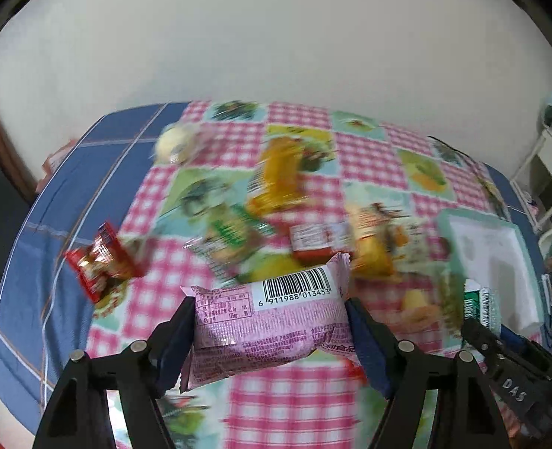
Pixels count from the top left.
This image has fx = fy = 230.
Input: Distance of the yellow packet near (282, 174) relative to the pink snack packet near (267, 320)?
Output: 198 mm
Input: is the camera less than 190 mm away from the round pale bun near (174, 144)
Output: no
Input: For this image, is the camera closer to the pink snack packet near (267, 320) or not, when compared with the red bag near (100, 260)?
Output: yes
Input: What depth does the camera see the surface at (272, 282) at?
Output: 96 mm
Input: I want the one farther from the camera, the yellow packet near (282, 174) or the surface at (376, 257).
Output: the yellow packet near (282, 174)
